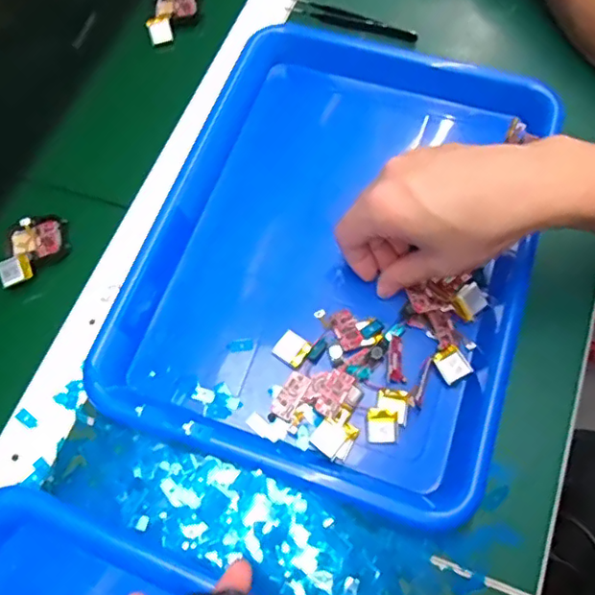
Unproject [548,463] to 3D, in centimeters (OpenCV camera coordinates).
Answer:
(15.5, 10.2, 34.3)

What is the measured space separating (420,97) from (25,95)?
86.1 centimetres

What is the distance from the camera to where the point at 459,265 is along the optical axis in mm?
323

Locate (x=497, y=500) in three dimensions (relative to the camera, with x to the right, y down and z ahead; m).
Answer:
(0.121, 0.123, 0.335)

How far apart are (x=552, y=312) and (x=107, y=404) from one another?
0.976ft

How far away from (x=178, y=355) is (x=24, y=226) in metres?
0.155

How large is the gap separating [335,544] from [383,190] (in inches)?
8.26

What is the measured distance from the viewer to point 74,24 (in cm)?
107.5

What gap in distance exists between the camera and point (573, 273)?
38.0cm

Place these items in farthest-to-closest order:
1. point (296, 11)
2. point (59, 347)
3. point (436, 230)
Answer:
point (296, 11), point (59, 347), point (436, 230)

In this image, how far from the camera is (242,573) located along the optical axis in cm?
25.0

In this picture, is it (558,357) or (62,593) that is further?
(558,357)

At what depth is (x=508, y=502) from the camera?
0.334m

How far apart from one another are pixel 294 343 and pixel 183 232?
114 millimetres

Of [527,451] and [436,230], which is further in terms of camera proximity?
[527,451]

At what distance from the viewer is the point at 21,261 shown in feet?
1.305

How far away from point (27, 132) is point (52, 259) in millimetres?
752

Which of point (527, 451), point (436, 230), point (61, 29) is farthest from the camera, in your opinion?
point (61, 29)

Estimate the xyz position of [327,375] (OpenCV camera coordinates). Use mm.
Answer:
(19, 50, 357)

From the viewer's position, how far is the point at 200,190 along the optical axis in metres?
0.403

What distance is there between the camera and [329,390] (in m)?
0.351

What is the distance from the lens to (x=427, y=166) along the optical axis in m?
0.321

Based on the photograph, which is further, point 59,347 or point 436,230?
point 59,347
